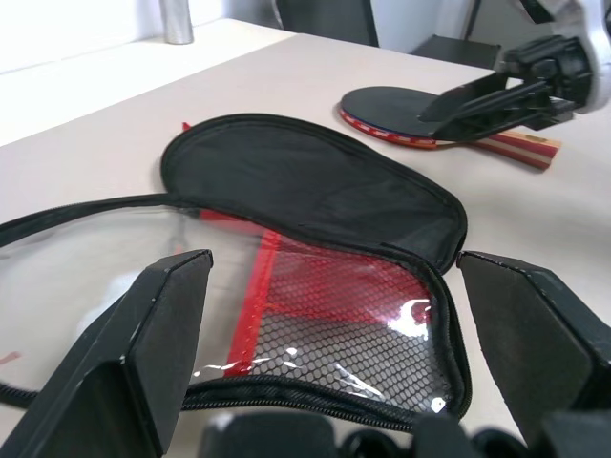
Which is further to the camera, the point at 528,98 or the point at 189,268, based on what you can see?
the point at 528,98

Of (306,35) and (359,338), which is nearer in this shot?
(359,338)

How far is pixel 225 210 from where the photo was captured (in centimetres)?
27.2

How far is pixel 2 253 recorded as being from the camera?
0.233 m

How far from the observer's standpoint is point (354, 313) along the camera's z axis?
0.688 ft

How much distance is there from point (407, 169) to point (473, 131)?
74mm

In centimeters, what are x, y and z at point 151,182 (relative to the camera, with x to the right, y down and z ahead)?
(-13.0, -4.1, 31.5)

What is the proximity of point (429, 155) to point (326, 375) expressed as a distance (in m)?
0.294

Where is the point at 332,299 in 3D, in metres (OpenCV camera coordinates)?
(0.015, 0.038, 0.215)

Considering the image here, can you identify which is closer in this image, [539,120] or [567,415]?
[567,415]

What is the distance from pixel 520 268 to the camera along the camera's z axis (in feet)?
0.257

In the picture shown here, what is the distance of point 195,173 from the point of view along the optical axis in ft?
1.037

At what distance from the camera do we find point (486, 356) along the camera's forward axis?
9.0 centimetres

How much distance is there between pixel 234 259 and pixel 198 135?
0.173 meters

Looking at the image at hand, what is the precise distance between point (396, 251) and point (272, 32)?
719mm

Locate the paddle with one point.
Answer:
(420,114)

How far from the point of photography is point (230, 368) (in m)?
0.161

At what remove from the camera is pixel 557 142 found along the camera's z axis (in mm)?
371
